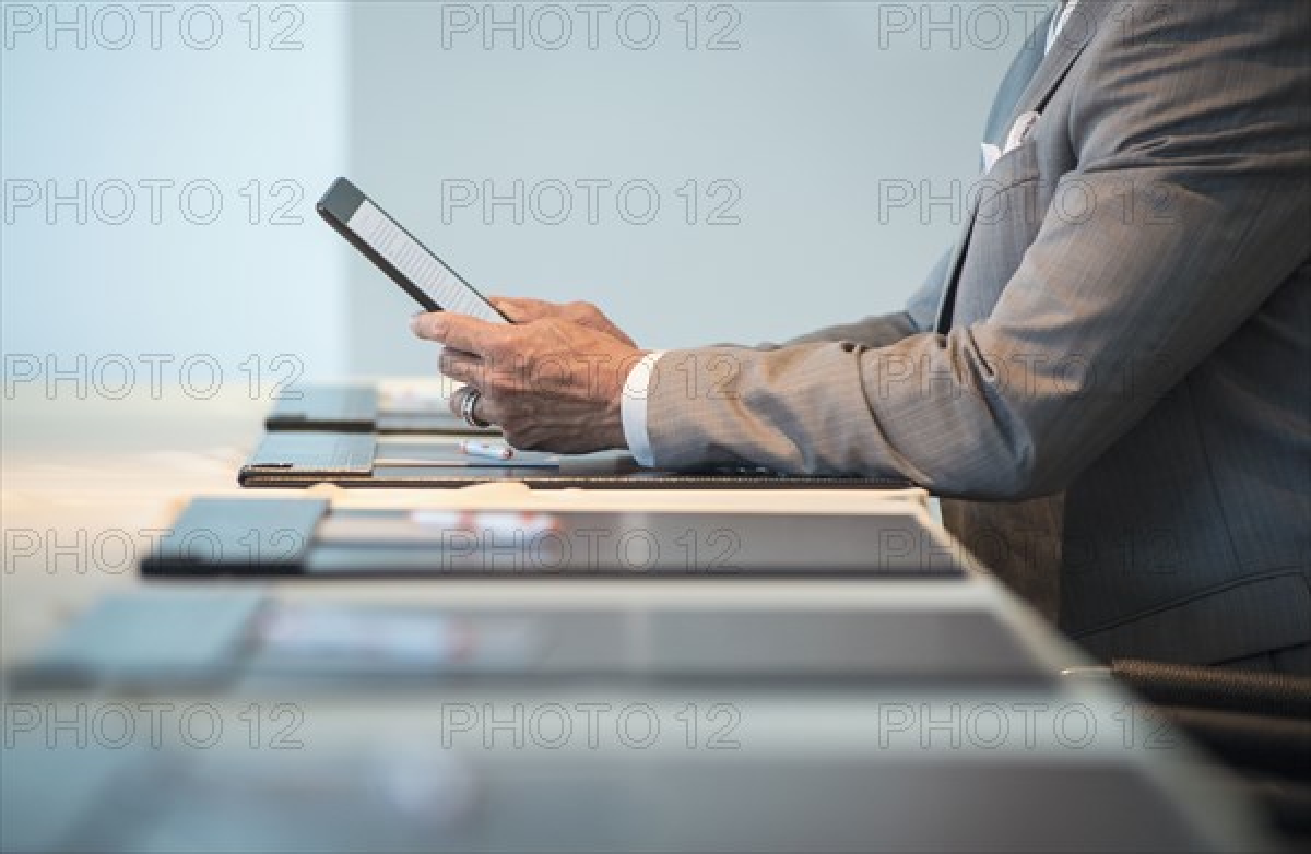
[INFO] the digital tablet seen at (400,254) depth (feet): 6.0
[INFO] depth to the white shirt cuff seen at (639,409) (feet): 5.9
